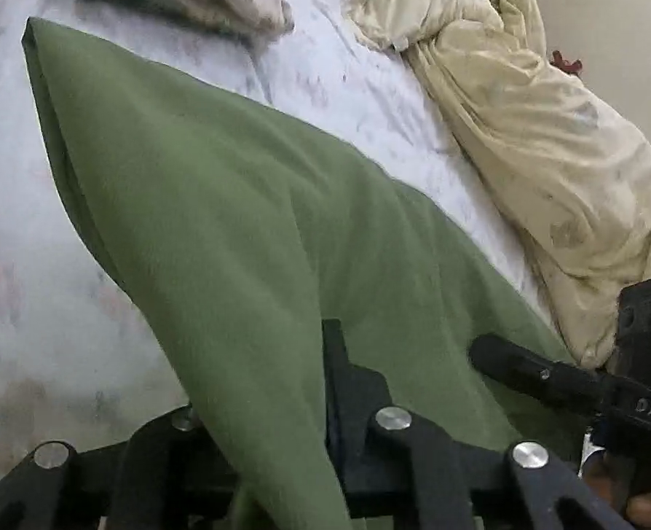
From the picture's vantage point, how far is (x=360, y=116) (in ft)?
1.950

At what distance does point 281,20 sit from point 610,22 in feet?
3.589

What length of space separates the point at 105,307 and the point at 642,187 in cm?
87.8

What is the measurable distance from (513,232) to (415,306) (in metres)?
0.742

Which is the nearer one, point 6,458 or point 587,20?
point 6,458

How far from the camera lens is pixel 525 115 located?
0.714m

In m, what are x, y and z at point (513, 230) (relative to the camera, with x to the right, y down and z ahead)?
(0.371, -0.062, 0.830)

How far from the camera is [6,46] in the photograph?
259 mm

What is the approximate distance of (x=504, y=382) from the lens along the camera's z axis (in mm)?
183

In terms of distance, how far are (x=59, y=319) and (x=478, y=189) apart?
0.742 metres

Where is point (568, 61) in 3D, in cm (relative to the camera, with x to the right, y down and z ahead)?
(72.3, -56.3, 107.0)

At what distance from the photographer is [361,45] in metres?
0.740

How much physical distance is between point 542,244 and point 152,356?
718mm

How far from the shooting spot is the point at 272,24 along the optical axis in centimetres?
45.1

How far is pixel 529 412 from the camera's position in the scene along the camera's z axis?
17.9 centimetres

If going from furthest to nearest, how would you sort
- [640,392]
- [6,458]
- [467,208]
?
[467,208]
[6,458]
[640,392]

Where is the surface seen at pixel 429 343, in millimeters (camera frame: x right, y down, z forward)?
(38, 29, 161)

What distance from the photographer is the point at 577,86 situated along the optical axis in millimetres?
706

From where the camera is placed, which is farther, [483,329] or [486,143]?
[486,143]

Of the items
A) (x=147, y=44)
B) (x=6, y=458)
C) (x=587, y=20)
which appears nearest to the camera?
(x=6, y=458)

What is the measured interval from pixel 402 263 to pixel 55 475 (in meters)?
0.136

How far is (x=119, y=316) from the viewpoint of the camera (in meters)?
0.266

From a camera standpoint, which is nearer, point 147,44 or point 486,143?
point 147,44
